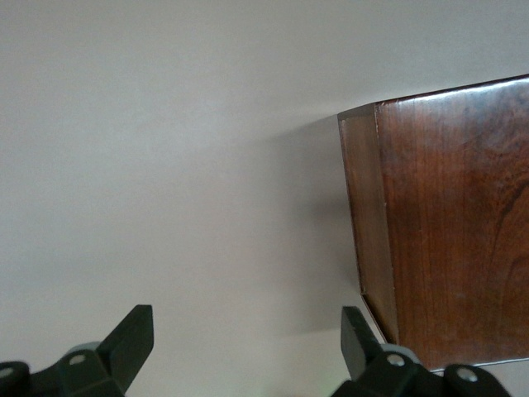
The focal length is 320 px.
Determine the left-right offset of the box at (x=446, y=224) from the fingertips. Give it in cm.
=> About 21.6cm to the right.
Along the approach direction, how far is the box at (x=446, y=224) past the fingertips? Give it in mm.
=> Still 204mm.
